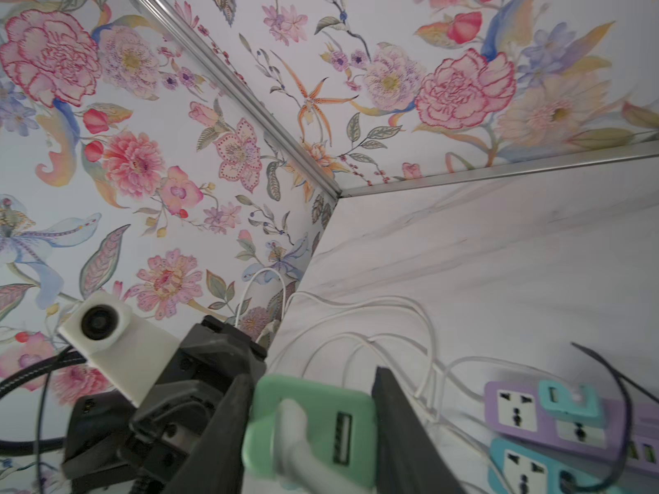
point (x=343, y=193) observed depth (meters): 0.88
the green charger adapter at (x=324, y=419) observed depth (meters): 0.08
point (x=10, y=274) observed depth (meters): 0.42
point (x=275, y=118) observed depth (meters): 0.72
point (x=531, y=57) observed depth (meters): 0.40
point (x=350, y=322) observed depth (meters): 0.58
